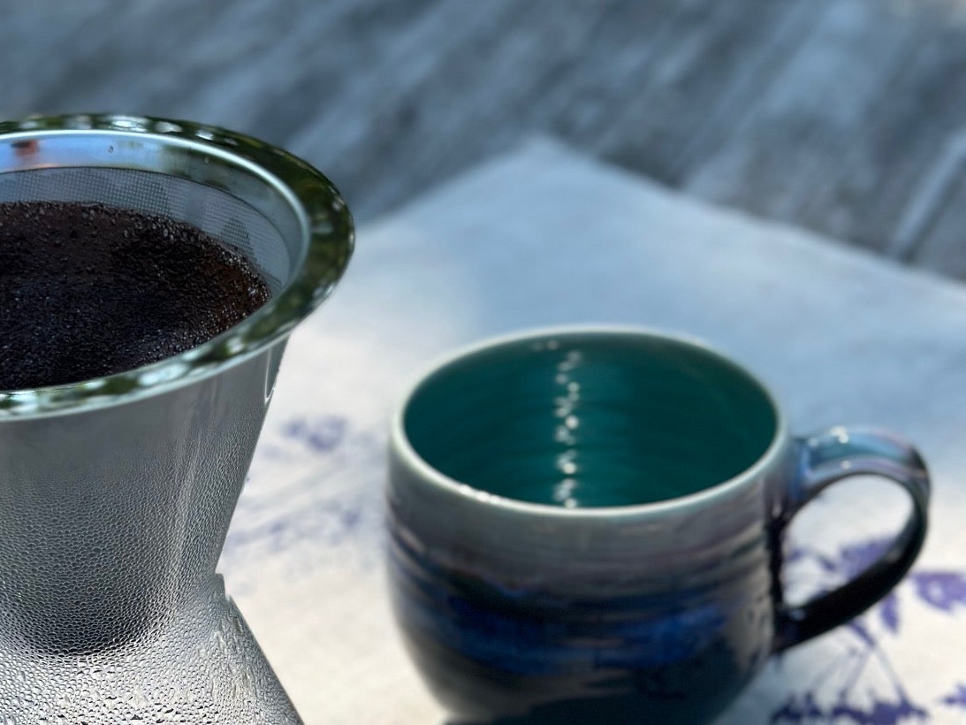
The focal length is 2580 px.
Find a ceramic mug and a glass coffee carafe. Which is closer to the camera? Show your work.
Ceramic mug: at (610, 537), depth ≈ 57.7 cm
Glass coffee carafe: at (71, 686), depth ≈ 50.4 cm
Comparison: 50.4 < 57.7
Closer: glass coffee carafe
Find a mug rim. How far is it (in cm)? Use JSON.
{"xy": [582, 512], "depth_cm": 57.7}
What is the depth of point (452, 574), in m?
0.598
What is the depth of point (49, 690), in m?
0.505
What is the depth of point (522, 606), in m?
0.593
